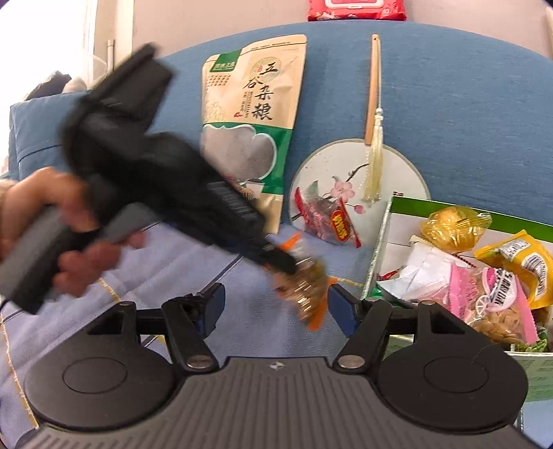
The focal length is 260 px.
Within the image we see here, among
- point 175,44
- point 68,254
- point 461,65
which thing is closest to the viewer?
point 68,254

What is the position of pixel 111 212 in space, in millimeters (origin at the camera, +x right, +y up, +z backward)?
(-102, 8, -131)

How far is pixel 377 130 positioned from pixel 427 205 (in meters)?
0.108

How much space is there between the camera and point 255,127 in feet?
1.067

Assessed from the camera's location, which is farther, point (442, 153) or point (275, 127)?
point (275, 127)

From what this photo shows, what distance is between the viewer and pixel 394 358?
0.179 ft

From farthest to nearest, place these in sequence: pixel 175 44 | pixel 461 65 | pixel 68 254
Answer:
pixel 175 44, pixel 461 65, pixel 68 254

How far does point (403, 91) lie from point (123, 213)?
0.338 meters

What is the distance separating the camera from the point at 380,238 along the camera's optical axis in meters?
0.218

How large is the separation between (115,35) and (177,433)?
1.009 metres

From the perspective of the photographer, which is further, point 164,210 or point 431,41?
point 431,41

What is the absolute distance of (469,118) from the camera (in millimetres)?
239

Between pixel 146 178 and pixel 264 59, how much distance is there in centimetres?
29.0

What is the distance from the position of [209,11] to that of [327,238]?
1.863 feet

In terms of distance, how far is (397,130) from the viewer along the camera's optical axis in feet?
0.945

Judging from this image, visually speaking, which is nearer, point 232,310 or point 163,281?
point 232,310

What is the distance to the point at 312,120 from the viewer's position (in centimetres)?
33.8

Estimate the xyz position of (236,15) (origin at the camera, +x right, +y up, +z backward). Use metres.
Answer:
(-0.093, 0.450, -0.404)

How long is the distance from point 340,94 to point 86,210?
1.073 feet

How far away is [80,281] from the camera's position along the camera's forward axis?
119 millimetres

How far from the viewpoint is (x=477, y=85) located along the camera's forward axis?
8.77 inches

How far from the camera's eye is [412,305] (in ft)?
0.537

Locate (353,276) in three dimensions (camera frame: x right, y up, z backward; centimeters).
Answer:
(8.0, -5.5, -27.1)
